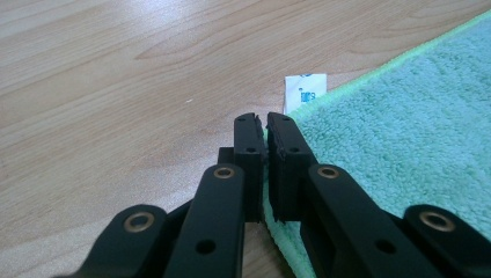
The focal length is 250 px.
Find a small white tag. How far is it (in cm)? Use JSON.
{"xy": [306, 86], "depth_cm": 12.8}
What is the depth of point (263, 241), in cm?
8.9
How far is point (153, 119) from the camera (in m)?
0.115
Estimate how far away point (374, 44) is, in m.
0.142
